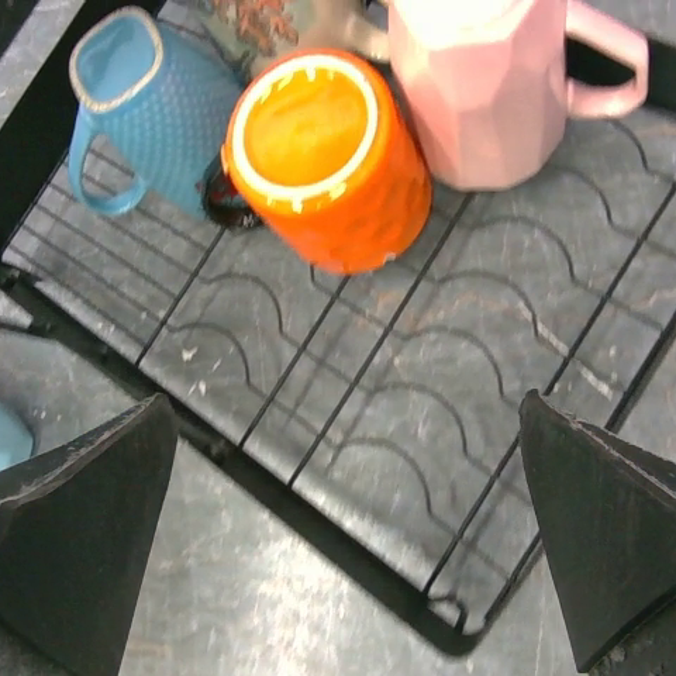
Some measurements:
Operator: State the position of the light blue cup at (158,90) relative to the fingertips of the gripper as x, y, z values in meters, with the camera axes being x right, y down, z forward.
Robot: -0.090, -0.135, 0.138
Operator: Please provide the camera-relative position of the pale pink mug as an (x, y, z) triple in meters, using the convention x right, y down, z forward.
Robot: 0.060, -0.102, 0.255
